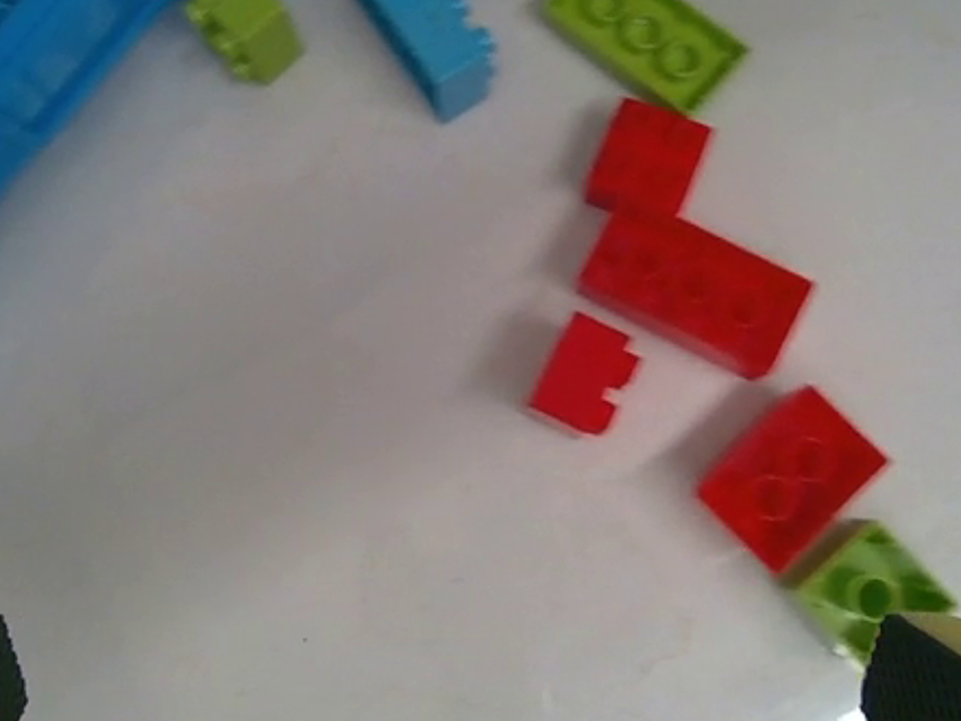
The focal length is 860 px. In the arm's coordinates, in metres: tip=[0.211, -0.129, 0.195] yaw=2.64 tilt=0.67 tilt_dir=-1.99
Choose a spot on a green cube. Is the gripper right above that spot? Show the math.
Green cube: pixel (245, 16)
Spot straight below the gripper: (477, 574)
Gap right in the picture ≈ -0.070 m
Gap up in the picture ≈ 0.177 m
Picture right, in the arm's axes = (cos(yaw), sin(yaw)) = (cos(2.64), sin(2.64)) = (-0.877, 0.481)
Picture up, in the arm's axes = (-sin(yaw), cos(yaw)) = (-0.481, -0.877)
Move = gap right × picture right + gap up × picture up = -0.070 × (-0.877, 0.481) + 0.177 × (-0.481, -0.877) = (-0.024, -0.189) m
Target = tip + move = (0.211, -0.129) + (-0.024, -0.189) = (0.187, -0.318) m
Length of the move = √((-0.024)² + (-0.189)²) = 0.191 m
Lined up (within 0.02 m)? 0.191 ≥ 0.02, so no
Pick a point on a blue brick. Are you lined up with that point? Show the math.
Blue brick: pixel (419, 16)
Spot straight below the gripper: (477, 574)
Gap right in the picture ≈ -0.013 m
Gap up in the picture ≈ 0.173 m
Picture right, in the arm's axes = (cos(yaw), sin(yaw)) = (cos(2.64), sin(2.64)) = (-0.877, 0.481)
Picture up, in the arm's axes = (-sin(yaw), cos(yaw)) = (-0.481, -0.877)
Move = gap right × picture right + gap up × picture up = -0.013 × (-0.877, 0.481) + 0.173 × (-0.481, -0.877) = (-0.072, -0.158) m
Target = tip + move = (0.211, -0.129) + (-0.072, -0.158) = (0.139, -0.287) m
Length of the move = √((-0.072)² + (-0.158)²) = 0.174 m
Lined up (within 0.02 m)? 0.174 ≥ 0.02, so no
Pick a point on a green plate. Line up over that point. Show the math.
Green plate: pixel (646, 27)
Spot straight below the gripper: (477, 574)
Gap right in the picture ≈ 0.062 m
Gap up in the picture ≈ 0.179 m
Picture right, in the arm's axes = (cos(yaw), sin(yaw)) = (cos(2.64), sin(2.64)) = (-0.877, 0.481)
Picture up, in the arm's axes = (-sin(yaw), cos(yaw)) = (-0.481, -0.877)
Move = gap right × picture right + gap up × picture up = 0.062 × (-0.877, 0.481) + 0.179 × (-0.481, -0.877) = (-0.140, -0.127) m
Target = tip + move = (0.211, -0.129) + (-0.140, -0.127) = (0.071, -0.256) m
Length of the move = √((-0.140)² + (-0.127)²) = 0.189 m
Lined up before moving (within 0.02 m)? 0.189 ≥ 0.02, so no
